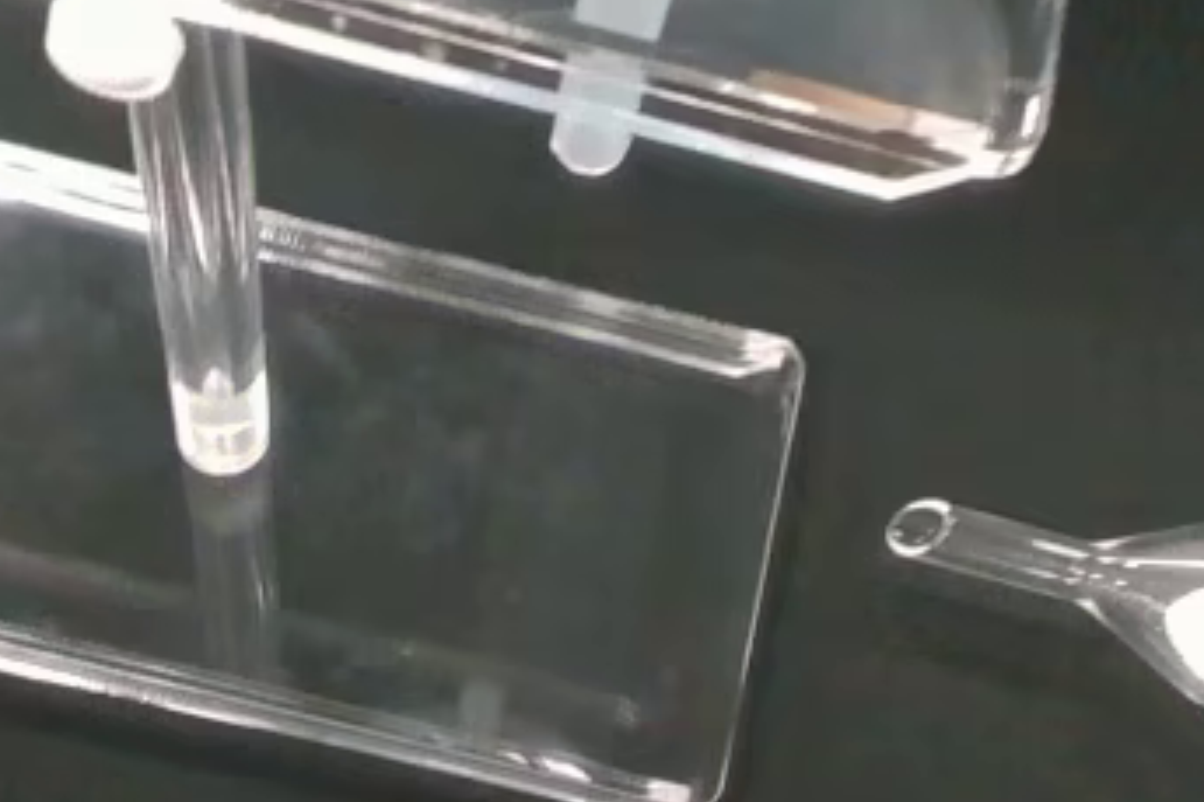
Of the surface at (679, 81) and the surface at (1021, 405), the surface at (1021, 405) is lower.
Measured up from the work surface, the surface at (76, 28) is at 151mm.
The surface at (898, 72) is 181mm above the work surface.
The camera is 348mm above the work surface.
